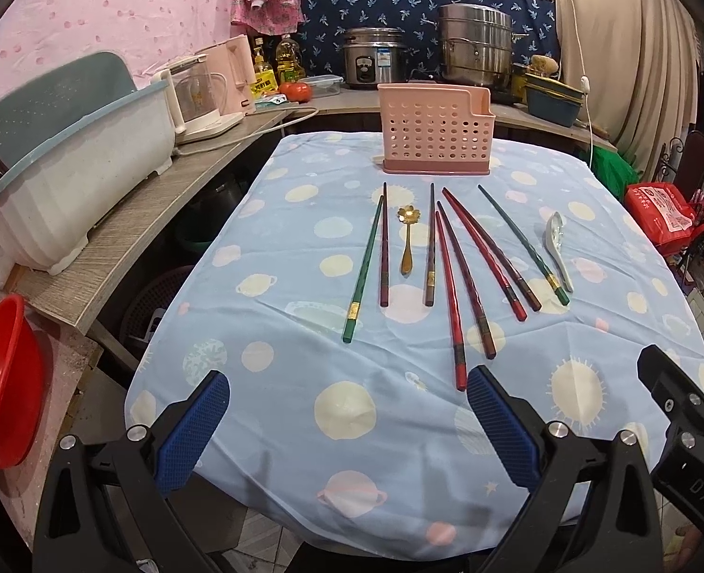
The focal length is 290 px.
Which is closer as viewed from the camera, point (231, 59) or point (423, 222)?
point (423, 222)

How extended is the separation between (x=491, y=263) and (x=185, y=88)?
2.351ft

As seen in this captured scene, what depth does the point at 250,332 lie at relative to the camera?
25.8cm

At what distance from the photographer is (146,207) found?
348 millimetres

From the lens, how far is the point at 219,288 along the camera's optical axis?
303 millimetres

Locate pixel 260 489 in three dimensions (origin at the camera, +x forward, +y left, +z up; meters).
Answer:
(0.161, 0.063, -0.143)

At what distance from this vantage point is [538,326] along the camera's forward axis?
0.23m

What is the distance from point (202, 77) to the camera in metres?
0.49

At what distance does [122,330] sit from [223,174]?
45.7cm

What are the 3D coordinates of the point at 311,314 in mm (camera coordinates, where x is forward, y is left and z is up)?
(267, 37, -26)

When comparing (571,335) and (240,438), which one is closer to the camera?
(240,438)

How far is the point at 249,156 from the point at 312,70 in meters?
0.81

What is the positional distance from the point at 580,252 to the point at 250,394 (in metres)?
0.41

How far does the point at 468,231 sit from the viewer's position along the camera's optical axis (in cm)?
33.2

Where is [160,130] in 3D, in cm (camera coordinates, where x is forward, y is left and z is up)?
(38.7, 34.6, 28.3)

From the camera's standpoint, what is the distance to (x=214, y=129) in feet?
1.77

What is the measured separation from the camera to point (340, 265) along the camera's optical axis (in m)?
0.31

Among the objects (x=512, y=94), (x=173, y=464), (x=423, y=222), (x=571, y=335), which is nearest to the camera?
(x=173, y=464)

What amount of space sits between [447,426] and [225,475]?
0.17 meters

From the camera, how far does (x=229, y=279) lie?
311mm

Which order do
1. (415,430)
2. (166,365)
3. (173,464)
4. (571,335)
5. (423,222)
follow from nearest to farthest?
1. (173,464)
2. (415,430)
3. (571,335)
4. (166,365)
5. (423,222)

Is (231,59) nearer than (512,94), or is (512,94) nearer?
(231,59)

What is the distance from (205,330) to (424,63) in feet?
4.60
